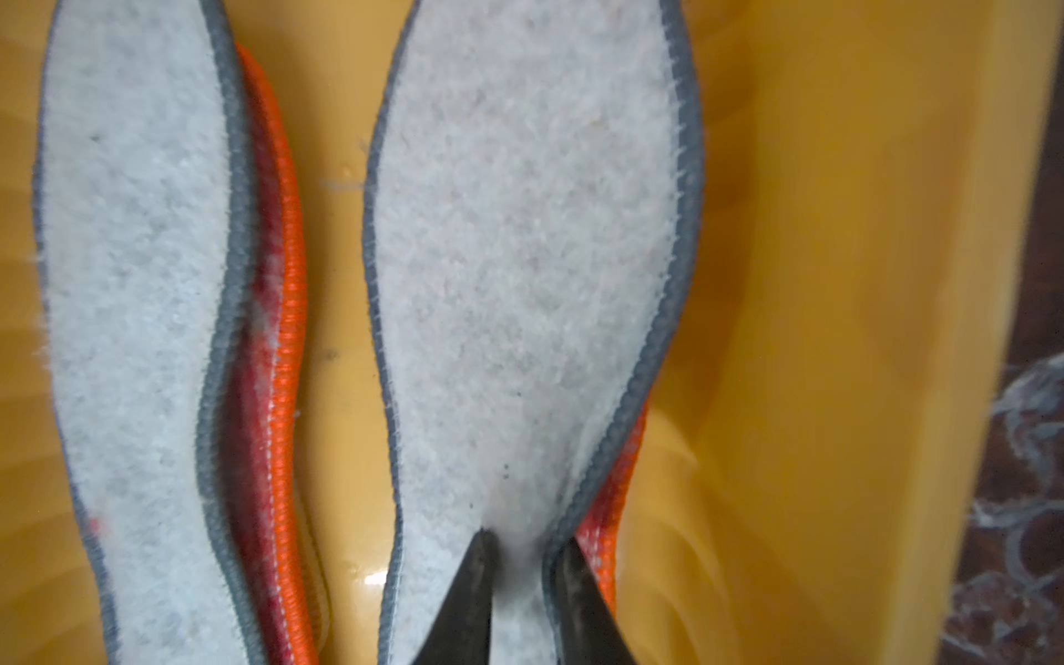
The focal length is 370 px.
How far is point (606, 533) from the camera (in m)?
0.106
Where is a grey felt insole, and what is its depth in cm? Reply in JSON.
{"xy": [533, 185], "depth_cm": 7.9}
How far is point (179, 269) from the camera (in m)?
0.101
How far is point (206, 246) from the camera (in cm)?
9.9
